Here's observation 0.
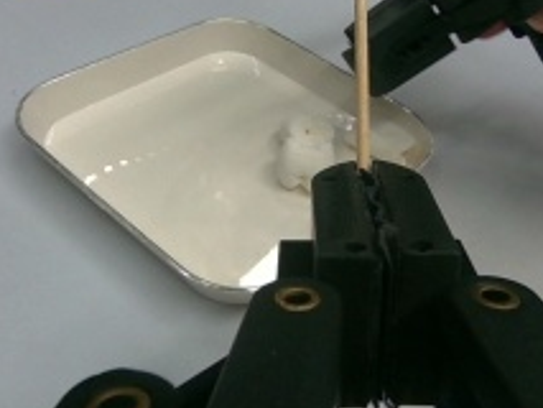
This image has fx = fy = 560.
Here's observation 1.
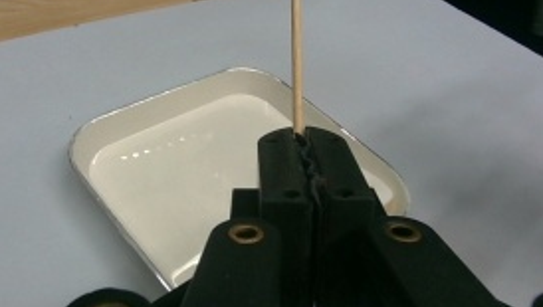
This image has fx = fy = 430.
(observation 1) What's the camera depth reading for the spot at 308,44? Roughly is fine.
0.38 metres
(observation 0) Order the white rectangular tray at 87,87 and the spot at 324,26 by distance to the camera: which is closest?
the white rectangular tray at 87,87
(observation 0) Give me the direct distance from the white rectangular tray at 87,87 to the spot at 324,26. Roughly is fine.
0.17 metres
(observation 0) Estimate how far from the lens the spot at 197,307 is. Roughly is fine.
0.21 metres
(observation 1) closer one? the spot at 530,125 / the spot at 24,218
the spot at 24,218
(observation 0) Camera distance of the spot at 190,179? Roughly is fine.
0.25 metres
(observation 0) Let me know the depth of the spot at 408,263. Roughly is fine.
0.08 metres
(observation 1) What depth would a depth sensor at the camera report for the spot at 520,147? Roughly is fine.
0.34 metres
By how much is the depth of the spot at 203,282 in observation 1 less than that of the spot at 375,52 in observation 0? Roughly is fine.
0.16 metres
